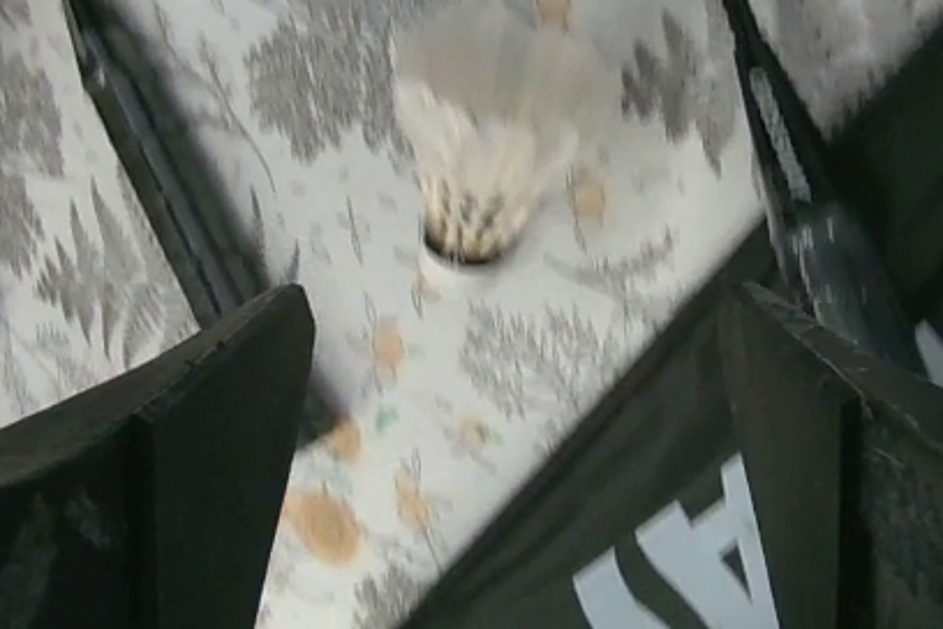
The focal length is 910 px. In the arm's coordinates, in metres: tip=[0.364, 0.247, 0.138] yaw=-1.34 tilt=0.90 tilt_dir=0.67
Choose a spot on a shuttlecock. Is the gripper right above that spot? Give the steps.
Shuttlecock: at (477, 146)
Going straight down, the gripper lands at: (717, 227)
Gap right in the image: about -0.045 m
Gap up in the image: about 0.024 m
Image right, in the arm's axes = (cos(yaw), sin(yaw)) = (cos(-1.34), sin(-1.34)) = (0.229, -0.973)
Image up, in the arm's axes = (-sin(yaw), cos(yaw)) = (0.973, 0.229)
Move = gap right * image right + gap up * image up = -0.045 * (0.229, -0.973) + 0.024 * (0.973, 0.229) = (0.013, 0.049) m
Target = tip + move = (0.364, 0.247) + (0.013, 0.049) = (0.377, 0.296) m
Length of the move = sqrt(0.013^2 + 0.049^2) = 0.051 m
Lined up (within 0.02 m)? 0.051 >= 0.02, so no
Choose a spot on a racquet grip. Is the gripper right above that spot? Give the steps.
Racquet grip: at (812, 230)
Going straight down, the gripper lands at: (717, 227)
Gap right in the image: about 0.032 m
Gap up in the image: about 0.005 m
Image right, in the arm's axes = (cos(yaw), sin(yaw)) = (cos(-1.34), sin(-1.34)) = (0.229, -0.973)
Image up, in the arm's axes = (-sin(yaw), cos(yaw)) = (0.973, 0.229)
Move = gap right * image right + gap up * image up = 0.032 * (0.229, -0.973) + 0.005 * (0.973, 0.229) = (0.012, -0.030) m
Target = tip + move = (0.364, 0.247) + (0.012, -0.030) = (0.376, 0.217) m
Length of the move = sqrt(0.012^2 + (-0.030)^2) = 0.032 m
Lined up (within 0.02 m)? 0.032 >= 0.02, so no
